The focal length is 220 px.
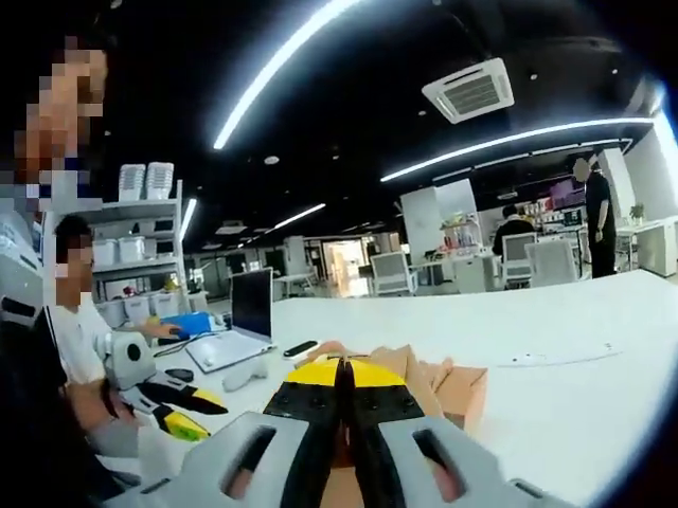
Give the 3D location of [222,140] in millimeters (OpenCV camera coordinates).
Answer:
(-1383, -1324, 2044)

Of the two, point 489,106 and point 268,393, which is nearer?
point 268,393

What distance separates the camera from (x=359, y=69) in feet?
5.003

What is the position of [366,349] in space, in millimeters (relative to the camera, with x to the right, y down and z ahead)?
(60, 255, 563)

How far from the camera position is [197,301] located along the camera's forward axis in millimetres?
3901

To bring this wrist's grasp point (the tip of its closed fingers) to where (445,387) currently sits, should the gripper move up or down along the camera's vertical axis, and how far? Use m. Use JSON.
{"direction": "down", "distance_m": 0.098}

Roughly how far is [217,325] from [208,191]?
3.394 metres

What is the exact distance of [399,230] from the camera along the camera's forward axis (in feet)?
17.074

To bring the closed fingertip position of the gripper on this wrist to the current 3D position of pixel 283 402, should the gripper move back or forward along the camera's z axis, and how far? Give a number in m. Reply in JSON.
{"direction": "back", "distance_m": 0.064}

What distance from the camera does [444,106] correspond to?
1816 millimetres

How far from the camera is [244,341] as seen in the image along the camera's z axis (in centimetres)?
69.7

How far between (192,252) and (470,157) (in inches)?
264.17

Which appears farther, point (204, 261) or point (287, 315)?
point (204, 261)

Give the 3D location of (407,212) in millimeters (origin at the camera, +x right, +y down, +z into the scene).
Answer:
(1489, -1013, 5022)

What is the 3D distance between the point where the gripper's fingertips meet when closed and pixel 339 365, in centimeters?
3.0

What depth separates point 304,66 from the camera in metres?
1.421

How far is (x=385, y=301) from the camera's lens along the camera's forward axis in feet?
3.770

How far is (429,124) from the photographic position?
7.999 ft

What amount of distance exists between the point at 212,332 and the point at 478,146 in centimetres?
397.6

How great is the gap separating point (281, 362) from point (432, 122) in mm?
3050

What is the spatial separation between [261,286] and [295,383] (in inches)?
27.24

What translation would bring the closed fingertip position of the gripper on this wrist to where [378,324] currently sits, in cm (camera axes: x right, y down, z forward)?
(11.6, 19.4, 64.8)

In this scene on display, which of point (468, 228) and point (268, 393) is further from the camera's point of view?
point (468, 228)

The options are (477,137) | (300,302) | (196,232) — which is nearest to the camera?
(300,302)

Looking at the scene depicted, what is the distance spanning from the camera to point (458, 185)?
11.548 ft

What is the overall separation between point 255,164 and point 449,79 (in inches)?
112.62

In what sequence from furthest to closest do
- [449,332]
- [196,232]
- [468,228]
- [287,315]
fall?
[196,232] > [468,228] > [287,315] > [449,332]
